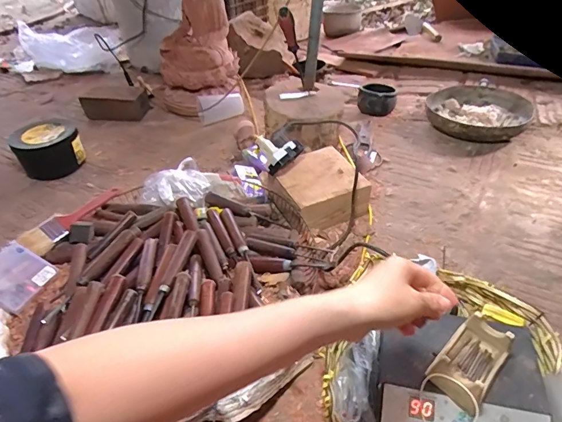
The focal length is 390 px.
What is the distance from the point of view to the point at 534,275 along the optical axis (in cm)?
64.0

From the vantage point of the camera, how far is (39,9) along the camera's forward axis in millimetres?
2011

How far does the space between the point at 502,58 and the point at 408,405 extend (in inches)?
46.04

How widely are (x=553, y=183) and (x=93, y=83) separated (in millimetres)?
1413

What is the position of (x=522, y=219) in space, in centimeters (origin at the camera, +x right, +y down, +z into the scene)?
(45.3, 1.7, 73.8)

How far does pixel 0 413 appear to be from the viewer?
193 mm

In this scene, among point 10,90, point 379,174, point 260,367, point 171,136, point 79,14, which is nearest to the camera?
point 260,367

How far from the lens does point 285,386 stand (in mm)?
530

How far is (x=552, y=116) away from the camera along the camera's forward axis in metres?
1.01

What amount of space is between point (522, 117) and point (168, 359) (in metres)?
1.04

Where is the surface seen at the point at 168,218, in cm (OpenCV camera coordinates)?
(-20.2, 1.4, 70.3)

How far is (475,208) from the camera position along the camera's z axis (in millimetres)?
768

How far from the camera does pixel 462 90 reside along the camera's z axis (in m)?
1.08

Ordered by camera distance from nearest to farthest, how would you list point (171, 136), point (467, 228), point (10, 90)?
point (467, 228)
point (171, 136)
point (10, 90)

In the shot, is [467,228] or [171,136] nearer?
[467,228]

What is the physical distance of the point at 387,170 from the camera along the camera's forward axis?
88.3 cm

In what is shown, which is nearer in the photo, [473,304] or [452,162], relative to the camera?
[473,304]

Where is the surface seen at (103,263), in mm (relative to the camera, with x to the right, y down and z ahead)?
(-280, 83, 621)

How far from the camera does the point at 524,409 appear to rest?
1.370ft

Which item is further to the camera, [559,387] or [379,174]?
[379,174]

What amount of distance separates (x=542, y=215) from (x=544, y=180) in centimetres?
12.5

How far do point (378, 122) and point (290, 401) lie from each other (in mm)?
752

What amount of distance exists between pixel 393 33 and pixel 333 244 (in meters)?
1.17
